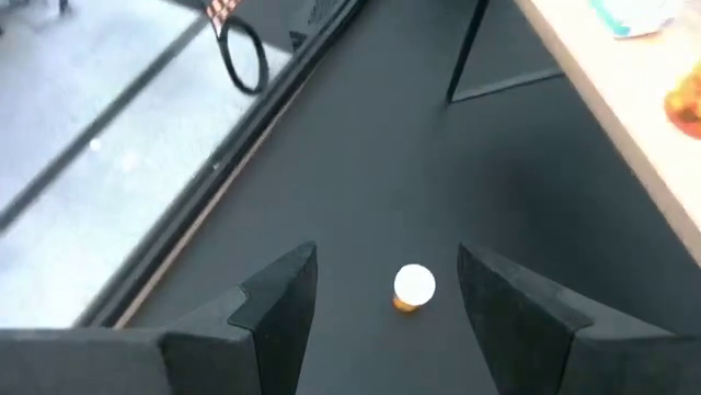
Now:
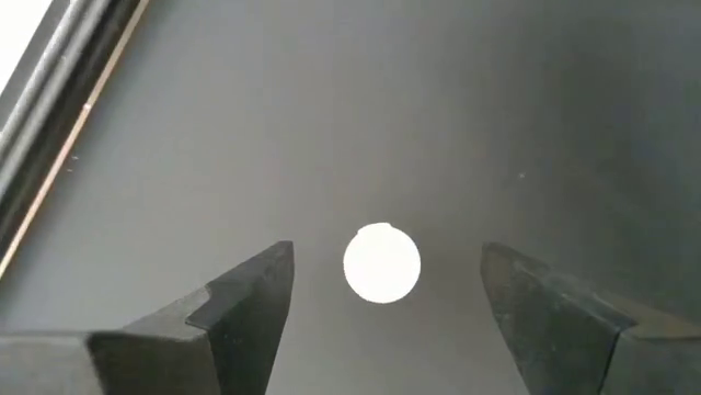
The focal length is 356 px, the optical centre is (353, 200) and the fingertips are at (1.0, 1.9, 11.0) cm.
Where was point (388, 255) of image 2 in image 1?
[418, 280]
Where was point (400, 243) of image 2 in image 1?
[424, 274]
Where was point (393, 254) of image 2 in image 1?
[420, 280]
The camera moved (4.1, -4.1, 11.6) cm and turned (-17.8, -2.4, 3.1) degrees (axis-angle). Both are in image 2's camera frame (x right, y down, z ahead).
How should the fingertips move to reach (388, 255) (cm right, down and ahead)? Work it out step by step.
Match in image 1: (418, 280)
Lens distortion: small
Without the rotation = (418, 280) rotated by (17.8, 2.4, -3.1) degrees = (433, 164)
Parallax in y = 164 - 255 = -91 px
Pixels from centre = 164 - 200 = -36 px
Depth = (focal length * move down - pixels from centre * move ahead) / parallax = (356 * (-4.1) - (-36) * 11.6) / (-91) = (-1459.6 - (-417.6)) / (-91) = -1042 / (-91) = 11.5 cm
Right of the camera = (x - centre x) * depth / focal length = (388 - 353) * 11.5 / 356 = 1.1 cm
Down from the camera = (y - centre y) * depth / focal length = (255 - 200) * 11.5 / 356 = 1.8 cm
From the fingertips = (right, down, depth) - fingertips = (1.1, 1.8, 11.5) - (1.0, 1.9, 11.0) = (0.1, -0.1, 0.5) cm
Between the fingers? yes
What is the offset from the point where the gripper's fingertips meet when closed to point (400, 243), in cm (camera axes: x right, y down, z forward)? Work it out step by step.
Match in image 1: (424, 274)
Lens distortion: small
Without the rotation = (424, 274) rotated by (17.8, 2.4, -3.1) degrees = (440, 158)
Parallax in y = 158 - 243 = -85 px
Pixels from centre = 158 - 200 = -42 px
Depth = (focal length * move down - pixels from centre * move ahead) / parallax = (356 * (-4.1) - (-42) * 11.6) / (-85) = (-1459.6 - (-487.2)) / (-85) = -972.4 / (-85) = 11.4 cm
Right of the camera = (x - centre x) * depth / focal length = (400 - 353) * 11.4 / 356 = 1.5 cm
Down from the camera = (y - centre y) * depth / focal length = (243 - 200) * 11.4 / 356 = 1.4 cm
From the fingertips = (right, down, depth) - fingertips = (1.5, 1.4, 11.4) - (1.0, 1.9, 11.0) = (0.5, -0.5, 0.4) cm
Between the fingers? maybe
